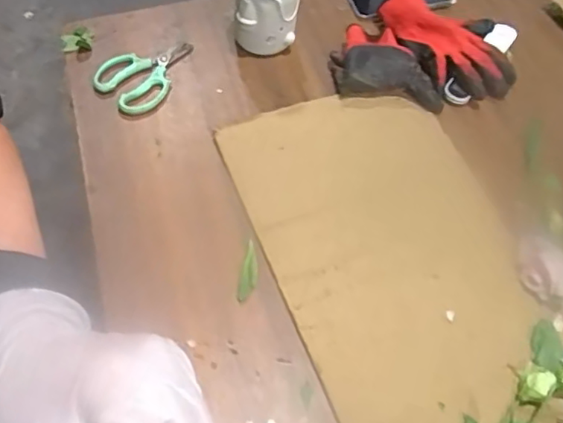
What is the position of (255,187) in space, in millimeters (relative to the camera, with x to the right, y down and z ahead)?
(-35, -32, 720)

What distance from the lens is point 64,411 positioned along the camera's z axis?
8.95 inches

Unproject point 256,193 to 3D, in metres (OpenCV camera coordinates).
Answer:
(-0.033, -0.025, 0.717)

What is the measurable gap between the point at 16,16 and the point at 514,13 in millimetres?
1475

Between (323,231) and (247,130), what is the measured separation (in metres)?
0.166

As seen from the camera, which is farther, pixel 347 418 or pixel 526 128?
pixel 526 128

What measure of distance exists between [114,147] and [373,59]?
1.203ft

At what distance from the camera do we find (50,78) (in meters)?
1.692

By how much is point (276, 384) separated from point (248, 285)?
103mm

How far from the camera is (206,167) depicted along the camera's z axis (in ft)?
2.392

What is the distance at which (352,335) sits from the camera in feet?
2.106

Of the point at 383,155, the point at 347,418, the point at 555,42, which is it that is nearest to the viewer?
the point at 347,418

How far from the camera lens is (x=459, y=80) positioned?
0.792m

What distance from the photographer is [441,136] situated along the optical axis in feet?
2.539

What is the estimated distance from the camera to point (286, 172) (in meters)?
0.735

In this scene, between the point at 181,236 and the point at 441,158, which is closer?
the point at 181,236

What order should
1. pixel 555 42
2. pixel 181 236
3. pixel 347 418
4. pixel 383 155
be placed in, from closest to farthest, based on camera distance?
pixel 347 418 < pixel 181 236 < pixel 383 155 < pixel 555 42

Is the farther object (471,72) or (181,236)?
(471,72)

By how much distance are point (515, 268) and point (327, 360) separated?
0.757 ft

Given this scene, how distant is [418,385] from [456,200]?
8.87 inches

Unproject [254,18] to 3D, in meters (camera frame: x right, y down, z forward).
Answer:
(-0.036, -0.260, 0.747)

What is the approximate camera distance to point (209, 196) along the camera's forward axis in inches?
28.04

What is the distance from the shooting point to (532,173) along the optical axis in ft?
2.464
